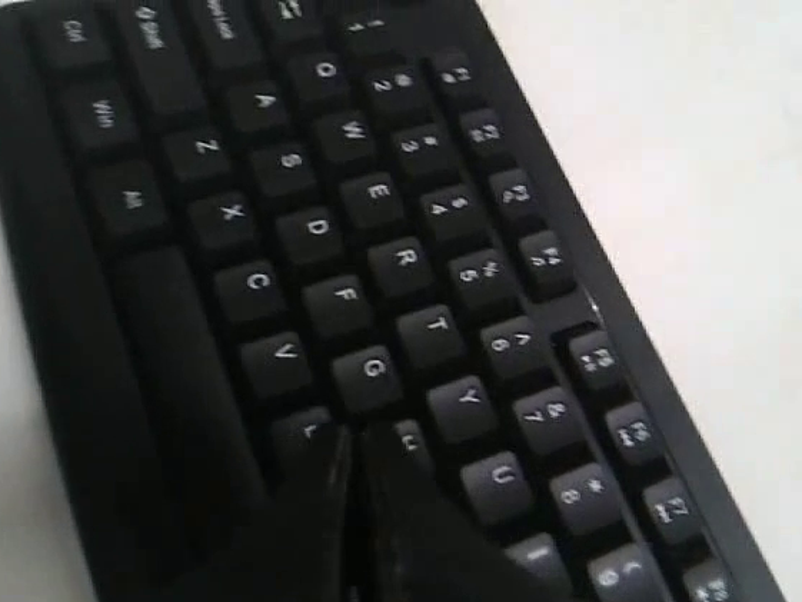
- For this image, determine the depth of the keyboard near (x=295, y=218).
A) 25.7 centimeters
B) 17.6 centimeters
- B
- On which side, left or right, of the fingers is the keyboard?
A) left
B) right
- A
- How much up or down, in gripper terms, separates the jaws' aim from the keyboard?
A) down: 3.5 centimeters
B) up: 3.5 centimeters
- B
